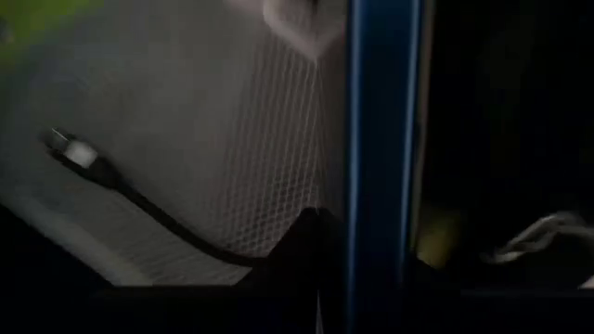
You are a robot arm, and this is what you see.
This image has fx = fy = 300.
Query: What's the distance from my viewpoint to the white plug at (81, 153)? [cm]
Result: 14.7 cm
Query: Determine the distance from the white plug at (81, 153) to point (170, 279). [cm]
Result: 7.6 cm
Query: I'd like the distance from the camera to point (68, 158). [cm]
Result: 14.7 cm
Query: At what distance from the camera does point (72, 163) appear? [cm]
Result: 14.7 cm
